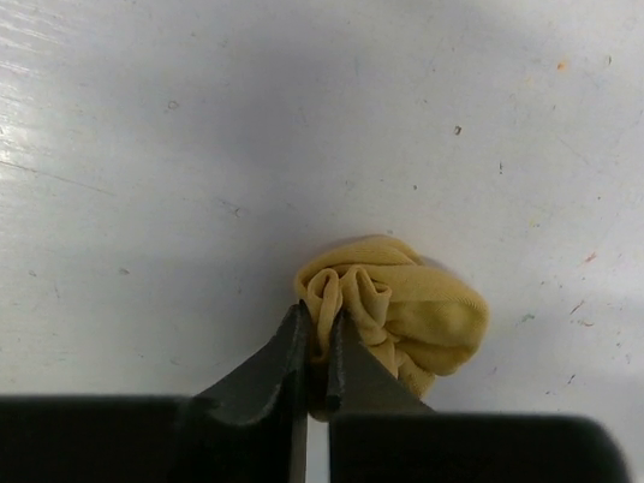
what depth is point (39, 67) at
Use m. Answer: 0.109 m
Nearer to camera: point (460, 219), or point (351, 111)? Answer: point (351, 111)
From the camera, how far is point (299, 137)? Use m. Answer: 0.137 m
Is the separation between point (89, 197) and the camera under 0.07 m? True or false? Answer: false
